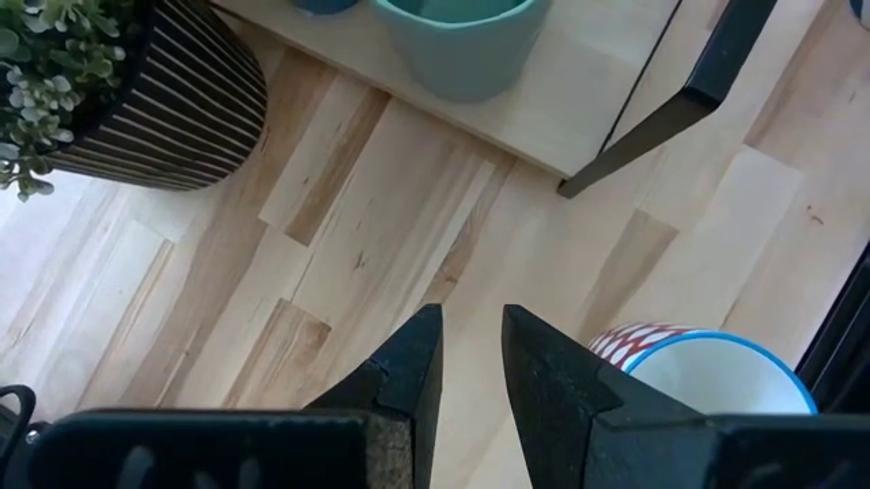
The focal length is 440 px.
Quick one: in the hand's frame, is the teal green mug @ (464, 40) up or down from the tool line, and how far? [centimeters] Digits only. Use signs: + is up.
7.4

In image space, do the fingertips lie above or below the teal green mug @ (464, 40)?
below

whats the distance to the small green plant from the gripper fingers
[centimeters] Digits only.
19.5

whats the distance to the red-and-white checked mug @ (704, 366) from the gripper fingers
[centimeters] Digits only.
13.3

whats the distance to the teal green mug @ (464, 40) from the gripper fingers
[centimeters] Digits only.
12.5

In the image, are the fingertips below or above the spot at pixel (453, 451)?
above

